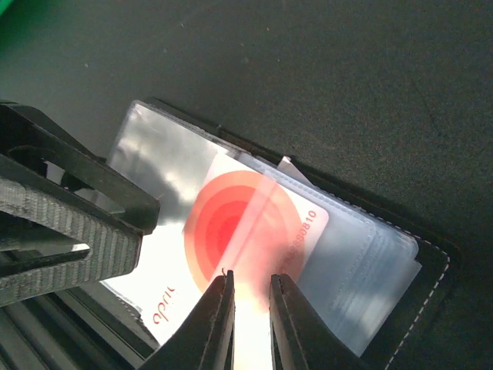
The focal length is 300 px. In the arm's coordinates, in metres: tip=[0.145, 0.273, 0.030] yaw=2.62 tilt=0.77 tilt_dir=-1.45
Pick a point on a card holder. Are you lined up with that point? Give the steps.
Card holder: at (389, 350)
Where the gripper would land, going straight down: (269, 284)
Offset right in the image ≈ 0.037 m
Offset up in the image ≈ -0.019 m
Image right, in the arm's axes = (cos(yaw), sin(yaw)) = (cos(2.62), sin(2.62)) = (-0.867, 0.498)
Image up, in the arm's axes = (-sin(yaw), cos(yaw)) = (-0.498, -0.867)
Move = offset right × image right + offset up × image up = 0.037 × (-0.867, 0.498) + (-0.019) × (-0.498, -0.867) = (-0.023, 0.035) m
New position = tip + move = (0.145, 0.273) + (-0.023, 0.035) = (0.122, 0.308) m
Length of the move = √((-0.023)² + 0.035²) = 0.042 m
Lined up (within 0.02 m)? 0.042 ≥ 0.02, so no
